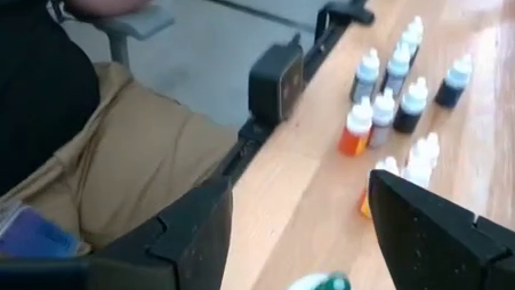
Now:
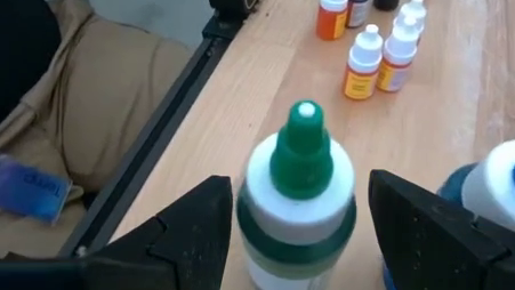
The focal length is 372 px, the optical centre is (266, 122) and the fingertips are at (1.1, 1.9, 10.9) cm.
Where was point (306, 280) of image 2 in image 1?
out of view
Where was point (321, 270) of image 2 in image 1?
out of view
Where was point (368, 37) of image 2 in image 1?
[387, 163]
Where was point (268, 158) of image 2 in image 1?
out of view
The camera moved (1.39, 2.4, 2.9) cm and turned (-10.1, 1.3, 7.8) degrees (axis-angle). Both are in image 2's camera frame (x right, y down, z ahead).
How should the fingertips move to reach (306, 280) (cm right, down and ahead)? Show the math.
Same point in image 1: out of view, so can't triangulate
Estimated depth ≈ 11.2 cm
Right of the camera = (x - centre x) × depth / focal length = (306 - 266) × 11.2 / 372 = 1.2 cm
Down from the camera = (y - centre y) × depth / focal length = (280 - 122) × 11.2 / 372 = 4.8 cm
From the fingertips = (right, down, depth) - fingertips = (1.2, 4.8, 11.2) - (1.1, 1.9, 10.9) = (0.1, 2.9, 0.3) cm
Between the fingers? no
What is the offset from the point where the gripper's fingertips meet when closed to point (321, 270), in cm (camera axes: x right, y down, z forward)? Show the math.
Same point in image 1: out of view, so can't triangulate
Estimated depth ≈ 10.6 cm
Right of the camera = (x - centre x) × depth / focal length = (321 - 266) × 10.6 / 372 = 1.6 cm
Down from the camera = (y - centre y) × depth / focal length = (270 - 122) × 10.6 / 372 = 4.2 cm
From the fingertips = (right, down, depth) - fingertips = (1.6, 4.2, 10.6) - (1.1, 1.9, 10.9) = (0.5, 2.3, -0.3) cm
Between the fingers? no
